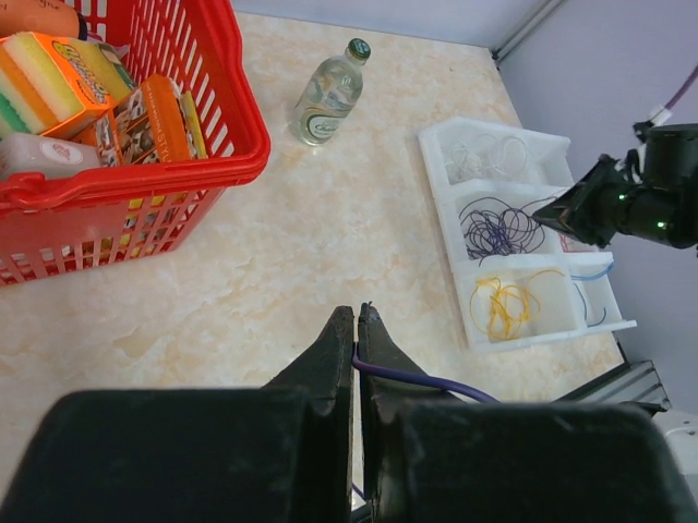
### Would the part of the white divided tray near (570, 305) survive a crop that discards the right half of the image?
no

### Does a rightward nudge carry the red basket near (100, 217) toward the centre or away from the centre of the image?
toward the centre

